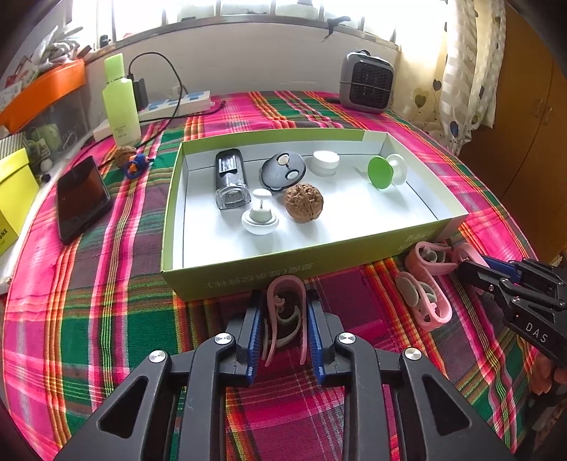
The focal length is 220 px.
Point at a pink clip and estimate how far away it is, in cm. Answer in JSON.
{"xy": [430, 314], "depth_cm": 11.0}
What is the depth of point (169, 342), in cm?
10.6
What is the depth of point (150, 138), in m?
0.264
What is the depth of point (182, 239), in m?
0.146
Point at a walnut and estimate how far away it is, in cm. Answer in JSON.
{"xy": [304, 199], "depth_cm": 15.2}
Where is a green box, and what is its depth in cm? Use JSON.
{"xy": [213, 244], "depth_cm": 14.9}
